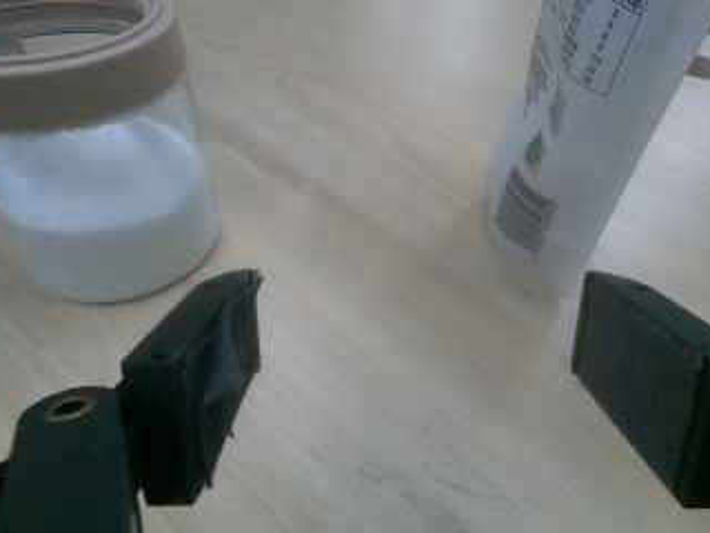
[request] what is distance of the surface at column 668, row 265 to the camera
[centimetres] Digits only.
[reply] 21.6
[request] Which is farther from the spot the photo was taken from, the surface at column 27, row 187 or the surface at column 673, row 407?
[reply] surface at column 27, row 187
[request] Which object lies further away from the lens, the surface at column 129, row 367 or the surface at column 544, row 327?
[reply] surface at column 544, row 327
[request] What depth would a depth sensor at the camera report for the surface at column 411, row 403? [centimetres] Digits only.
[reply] 16.5
